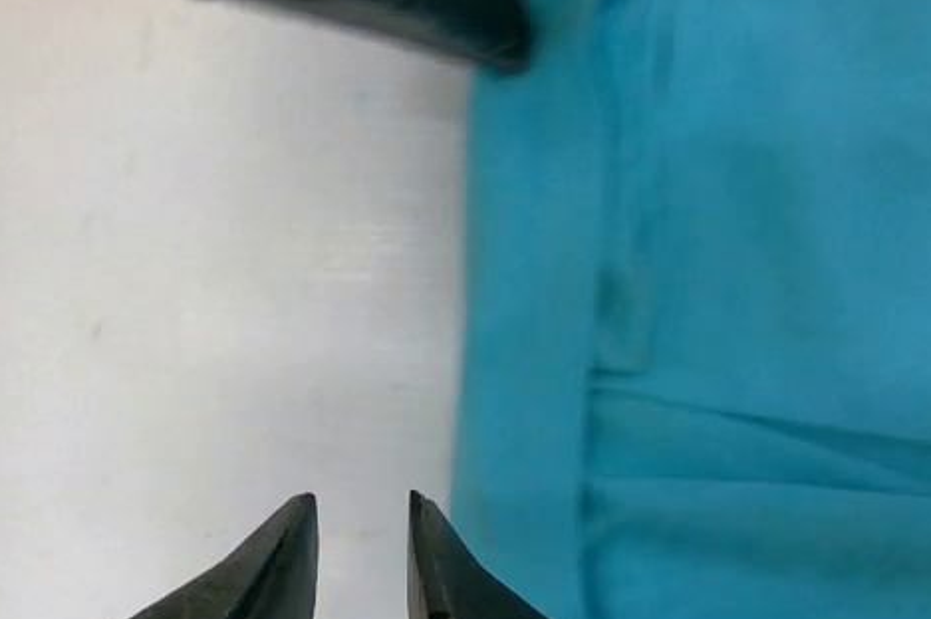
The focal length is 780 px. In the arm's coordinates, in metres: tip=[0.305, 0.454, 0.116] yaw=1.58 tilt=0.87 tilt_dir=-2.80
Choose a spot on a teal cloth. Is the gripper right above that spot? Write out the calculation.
Teal cloth: pixel (735, 401)
Going straight down, the gripper lands at: (482, 464)
Gap right in the picture ≈ 0.068 m
Gap up in the picture ≈ 0.019 m
Picture right, in the arm's axes = (cos(yaw), sin(yaw)) = (cos(1.58), sin(1.58)) = (-0.009, 1.000)
Picture up, in the arm's axes = (-sin(yaw), cos(yaw)) = (-1.000, -0.009)
Move = gap right × picture right + gap up × picture up = 0.068 × (-0.009, 1.000) + 0.019 × (-1.000, -0.009) = (-0.020, 0.068) m
Target = tip + move = (0.305, 0.454) + (-0.020, 0.068) = (0.285, 0.522) m
Distance to move = √((-0.020)² + 0.068²) = 0.071 m
Lined up (within 0.02 m)? 0.071 ≥ 0.02, so no
